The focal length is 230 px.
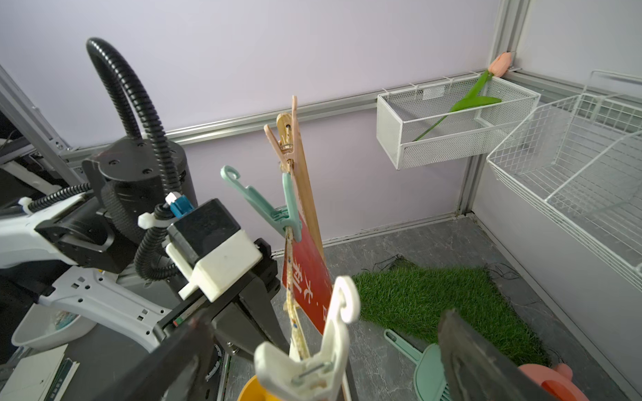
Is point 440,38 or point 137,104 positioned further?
point 440,38

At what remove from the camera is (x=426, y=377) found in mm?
446

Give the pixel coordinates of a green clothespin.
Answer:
[274,213]

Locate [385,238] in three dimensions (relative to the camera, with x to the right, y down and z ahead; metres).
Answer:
(0.195, 0.104, 0.708)

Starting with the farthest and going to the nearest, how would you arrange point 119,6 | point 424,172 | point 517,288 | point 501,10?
1. point 424,172
2. point 517,288
3. point 501,10
4. point 119,6

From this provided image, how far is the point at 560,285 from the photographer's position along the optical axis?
1.609 ft

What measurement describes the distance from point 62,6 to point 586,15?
87.9 centimetres

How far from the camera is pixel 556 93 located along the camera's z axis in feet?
1.336

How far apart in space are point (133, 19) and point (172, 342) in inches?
22.75

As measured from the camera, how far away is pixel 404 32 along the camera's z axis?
0.477m

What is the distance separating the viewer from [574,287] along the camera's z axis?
461 millimetres

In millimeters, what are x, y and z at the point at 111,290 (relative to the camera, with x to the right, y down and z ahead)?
(-351, 139, 397)

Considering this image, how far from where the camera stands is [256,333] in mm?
188

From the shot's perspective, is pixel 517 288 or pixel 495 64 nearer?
pixel 495 64

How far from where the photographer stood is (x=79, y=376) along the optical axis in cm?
55.6

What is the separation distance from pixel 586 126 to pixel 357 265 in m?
0.520

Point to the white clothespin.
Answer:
(337, 344)

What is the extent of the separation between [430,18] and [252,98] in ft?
1.338

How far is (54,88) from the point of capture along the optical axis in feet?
1.539
